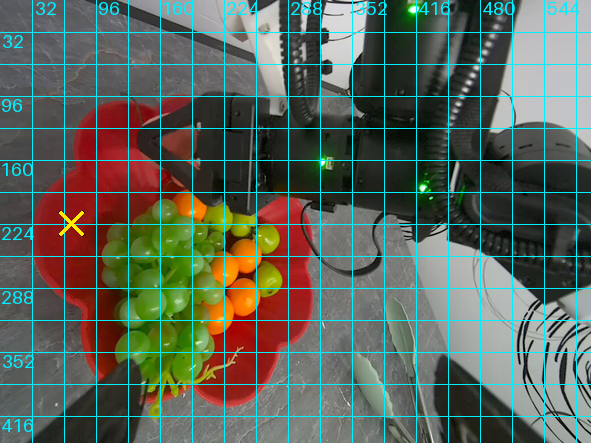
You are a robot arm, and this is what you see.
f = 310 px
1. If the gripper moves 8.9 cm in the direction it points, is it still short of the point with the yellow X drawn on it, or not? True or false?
True.
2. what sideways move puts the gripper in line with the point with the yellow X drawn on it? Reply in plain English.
Something like 15 cm to the left.
